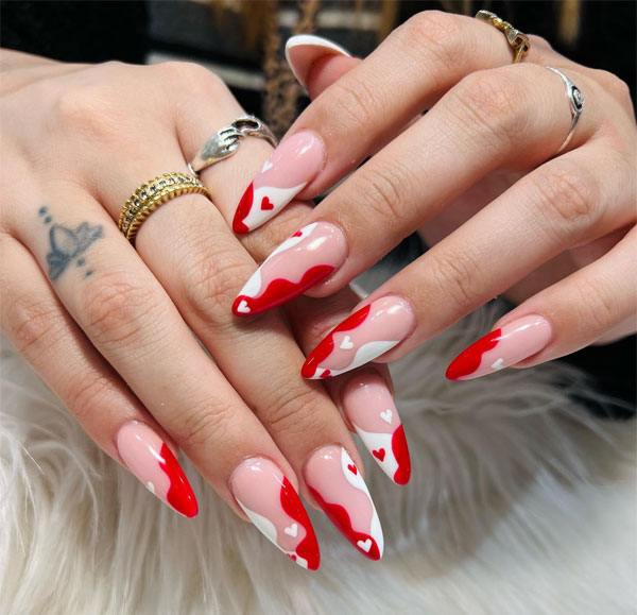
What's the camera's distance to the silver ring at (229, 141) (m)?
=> ~0.205 meters.
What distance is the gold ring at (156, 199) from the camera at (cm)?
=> ~19.6 centimeters.
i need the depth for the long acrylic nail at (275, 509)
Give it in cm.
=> ~18.4 centimeters.
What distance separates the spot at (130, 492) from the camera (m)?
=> ~0.197 meters.
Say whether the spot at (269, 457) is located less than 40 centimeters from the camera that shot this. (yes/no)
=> Yes.
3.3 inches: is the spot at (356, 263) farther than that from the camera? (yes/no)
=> Yes.
